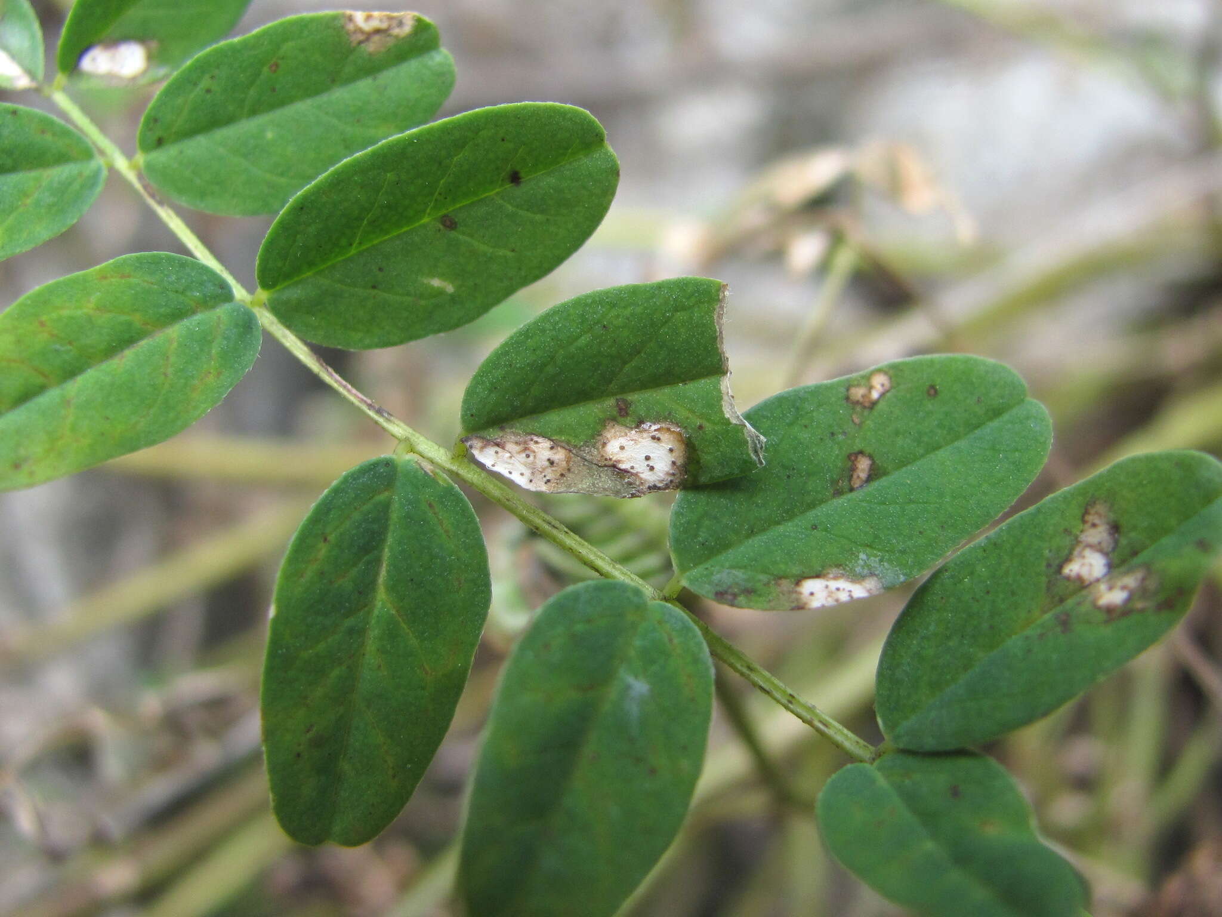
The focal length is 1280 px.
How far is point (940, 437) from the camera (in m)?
0.051
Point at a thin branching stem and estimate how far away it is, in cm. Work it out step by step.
Position in the image: (457, 461)
Opposite edges: (48, 94), (867, 760)
Size in the image = sqrt((867 - 48)^2 + (760 - 94)^2) = 1056 px
Actual size: about 4.2 cm
Depth = focal length * actual size / size in the image = 1280 * 4.2 / 1056 = 5.1 cm
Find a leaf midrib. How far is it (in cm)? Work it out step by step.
Position in the image: (854, 492)
Opposite edges: (683, 572), (1030, 401)
Size in the image = sqrt((1030 - 683)^2 + (572 - 401)^2) = 387 px
Actual size: about 1.6 cm
Depth = focal length * actual size / size in the image = 1280 * 1.6 / 387 = 5.3 cm
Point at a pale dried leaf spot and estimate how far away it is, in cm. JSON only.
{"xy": [524, 460], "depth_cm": 5.2}
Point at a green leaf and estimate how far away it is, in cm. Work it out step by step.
Position in the image: (369, 647)
Opposite edges: (321, 842), (413, 460)
Size in the image = sqrt((413 - 321)^2 + (842 - 460)^2) = 393 px
Actual size: about 1.5 cm
Depth = focal length * actual size / size in the image = 1280 * 1.5 / 393 = 4.9 cm
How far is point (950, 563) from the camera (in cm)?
5.1
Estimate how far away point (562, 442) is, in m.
0.052
